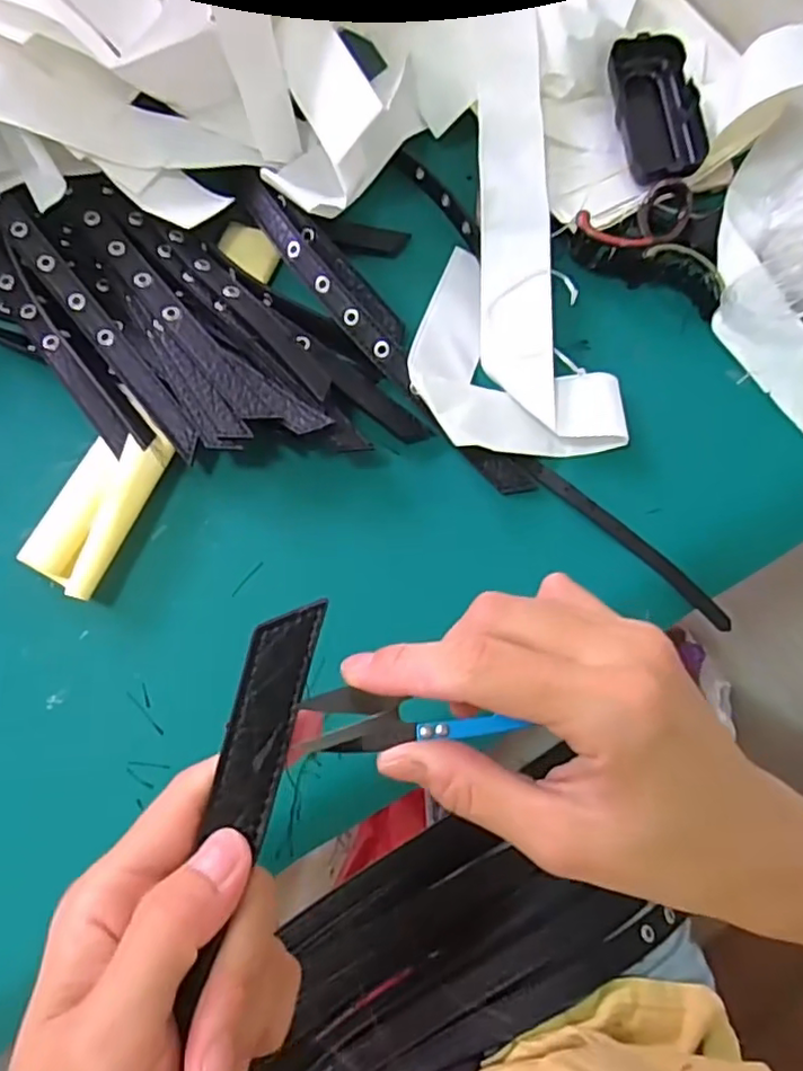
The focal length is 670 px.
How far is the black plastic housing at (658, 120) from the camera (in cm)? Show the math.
Edge pixels: (640, 34), (674, 179)
Physical size ≈ 10.4 cm
Size in the image = √((674 − 640)² + (179 − 34)²) = 149 px
Distance from the camera = focal length × physical size ÷ size in the image = 670 × 10.4 ÷ 149 = 46.8 cm
